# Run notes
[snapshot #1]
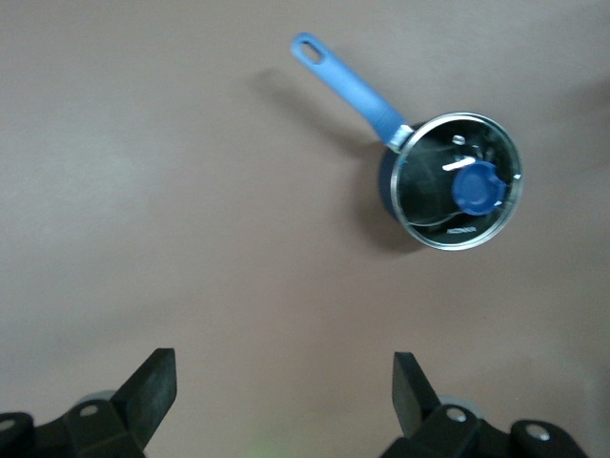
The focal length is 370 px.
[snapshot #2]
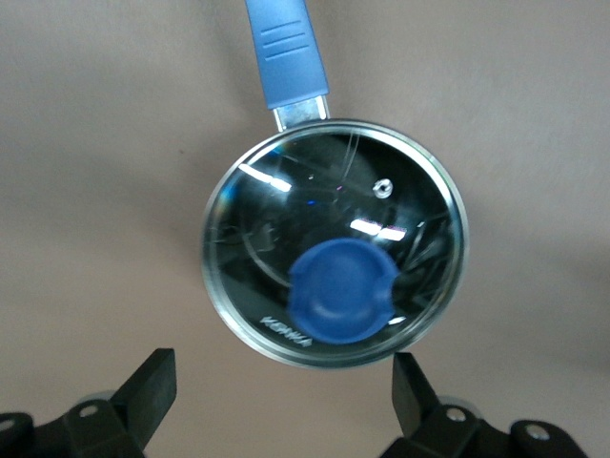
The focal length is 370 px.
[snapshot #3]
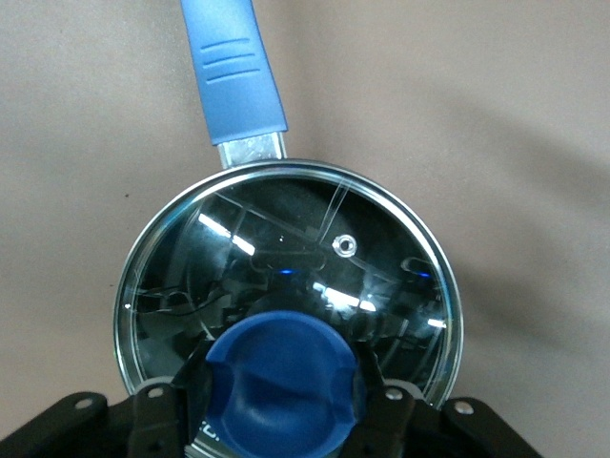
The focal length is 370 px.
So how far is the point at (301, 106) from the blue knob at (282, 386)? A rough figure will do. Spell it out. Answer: eighteen centimetres
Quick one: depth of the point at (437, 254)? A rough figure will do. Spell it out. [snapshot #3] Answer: eighteen centimetres
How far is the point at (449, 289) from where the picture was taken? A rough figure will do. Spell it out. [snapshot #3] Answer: eighteen centimetres
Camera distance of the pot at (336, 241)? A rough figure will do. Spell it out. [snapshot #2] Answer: twenty centimetres
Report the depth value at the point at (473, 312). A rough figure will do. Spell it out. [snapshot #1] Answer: sixty centimetres
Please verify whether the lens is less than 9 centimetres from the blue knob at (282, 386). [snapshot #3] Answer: nope
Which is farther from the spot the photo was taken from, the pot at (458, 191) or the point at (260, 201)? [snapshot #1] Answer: the point at (260, 201)
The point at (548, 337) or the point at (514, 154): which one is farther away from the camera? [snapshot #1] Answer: the point at (548, 337)
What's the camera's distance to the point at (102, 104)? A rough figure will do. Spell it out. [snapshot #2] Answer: twenty-eight centimetres
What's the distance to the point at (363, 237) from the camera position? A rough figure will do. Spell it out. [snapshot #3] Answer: eighteen centimetres
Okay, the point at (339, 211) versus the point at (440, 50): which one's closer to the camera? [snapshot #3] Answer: the point at (339, 211)
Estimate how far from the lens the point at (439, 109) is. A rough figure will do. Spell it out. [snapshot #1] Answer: fifty-two centimetres
